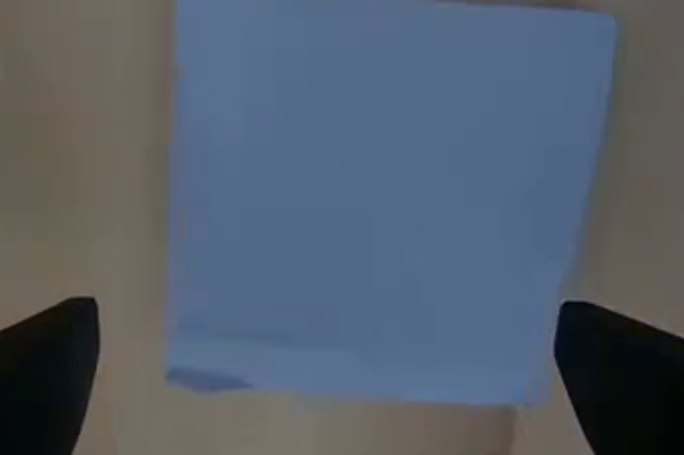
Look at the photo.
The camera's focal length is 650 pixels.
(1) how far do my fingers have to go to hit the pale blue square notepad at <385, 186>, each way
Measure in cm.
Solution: right: 1.1 cm, up: 1.9 cm and forward: 2.6 cm
